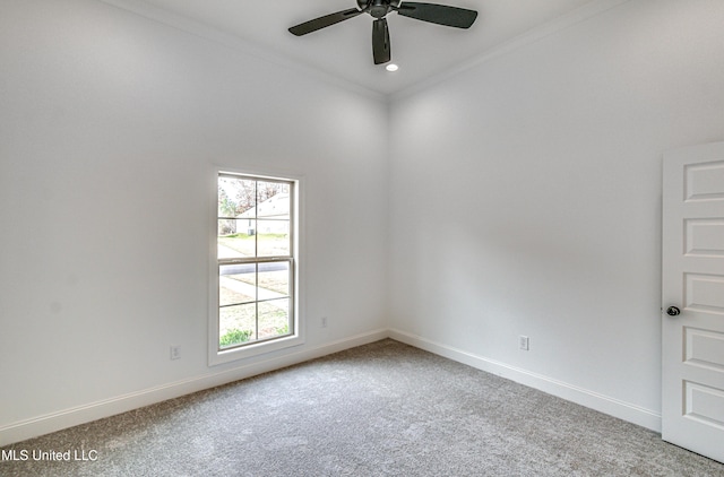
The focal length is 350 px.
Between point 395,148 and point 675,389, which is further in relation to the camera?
point 395,148

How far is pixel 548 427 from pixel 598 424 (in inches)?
15.1

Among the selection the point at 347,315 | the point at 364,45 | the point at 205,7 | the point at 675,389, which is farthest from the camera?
the point at 347,315

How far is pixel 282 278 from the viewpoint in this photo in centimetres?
359

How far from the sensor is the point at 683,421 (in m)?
2.17

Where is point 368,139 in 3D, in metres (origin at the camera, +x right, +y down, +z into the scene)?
(0.08, -1.19, 4.18)

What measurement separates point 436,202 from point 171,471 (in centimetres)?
317

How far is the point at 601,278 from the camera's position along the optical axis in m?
2.63

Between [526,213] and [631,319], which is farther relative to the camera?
[526,213]

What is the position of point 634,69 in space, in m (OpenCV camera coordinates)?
(1.93, -1.20, 2.46)

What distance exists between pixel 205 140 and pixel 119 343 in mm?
1724

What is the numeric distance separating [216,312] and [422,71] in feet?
10.4

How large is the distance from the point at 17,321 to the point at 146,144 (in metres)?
1.45

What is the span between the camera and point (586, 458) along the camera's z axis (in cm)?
209

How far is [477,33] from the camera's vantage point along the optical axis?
2.99m

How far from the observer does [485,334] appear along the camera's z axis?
339 centimetres

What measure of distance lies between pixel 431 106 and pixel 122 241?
3.23m

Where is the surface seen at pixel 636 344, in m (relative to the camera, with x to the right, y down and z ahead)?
(1.95, 0.75, 2.47)

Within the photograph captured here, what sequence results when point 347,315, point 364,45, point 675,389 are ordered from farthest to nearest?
point 347,315, point 364,45, point 675,389

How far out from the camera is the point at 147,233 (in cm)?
269

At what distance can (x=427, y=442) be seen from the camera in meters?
2.24

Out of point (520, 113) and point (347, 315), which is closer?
point (520, 113)

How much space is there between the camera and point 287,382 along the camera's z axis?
3.11 metres
